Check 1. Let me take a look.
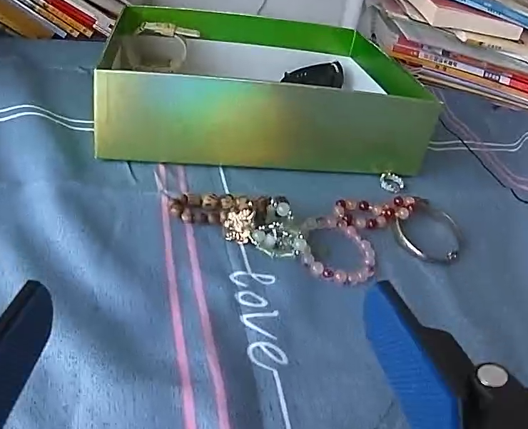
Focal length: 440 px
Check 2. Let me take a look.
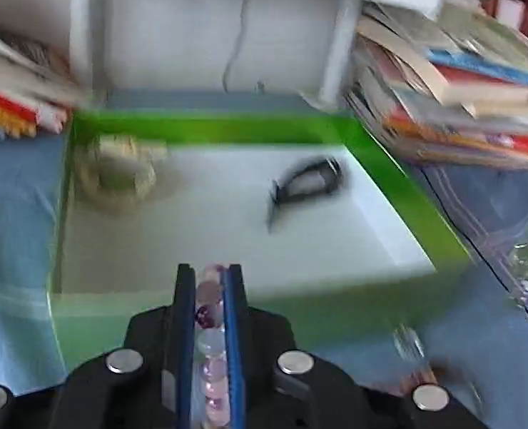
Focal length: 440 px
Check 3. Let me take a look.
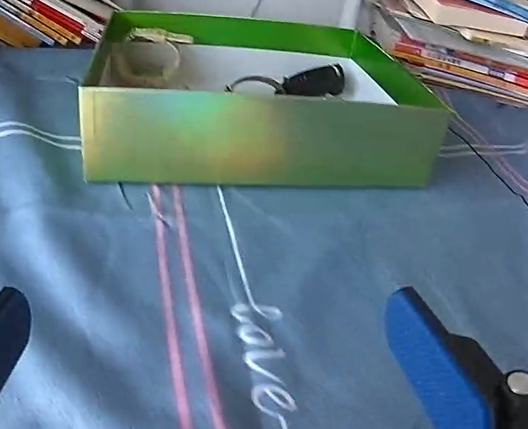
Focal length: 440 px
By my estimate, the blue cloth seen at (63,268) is 0.227 m from the camera.
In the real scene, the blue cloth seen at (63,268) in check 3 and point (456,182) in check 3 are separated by 0.329 m, point to point.
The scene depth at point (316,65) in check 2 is 0.631 m.
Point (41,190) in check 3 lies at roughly 0.271 m from the camera.
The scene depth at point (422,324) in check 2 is 0.322 m.
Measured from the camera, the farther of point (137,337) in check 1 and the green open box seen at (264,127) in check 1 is the green open box seen at (264,127) in check 1.
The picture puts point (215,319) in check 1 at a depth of 0.223 m.
